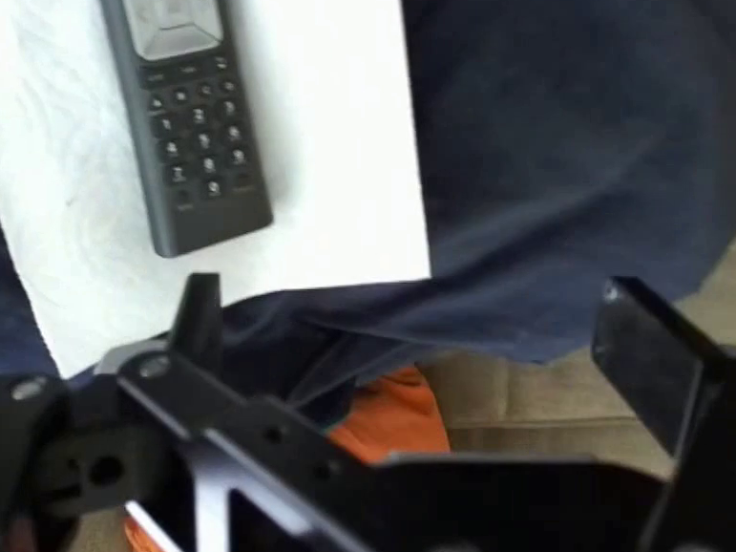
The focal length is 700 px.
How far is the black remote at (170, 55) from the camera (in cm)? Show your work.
Physical size ≈ 4.4 cm
Edge pixels: (117, 68), (233, 41)
Apparent size = √((233 - 117)² + (68 - 41)²) = 119 px
Depth = focal length × physical size / apparent size = 700 × 4.4 / 119 = 25.9 cm
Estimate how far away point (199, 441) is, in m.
0.09
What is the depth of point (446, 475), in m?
0.09
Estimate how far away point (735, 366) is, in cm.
11.7
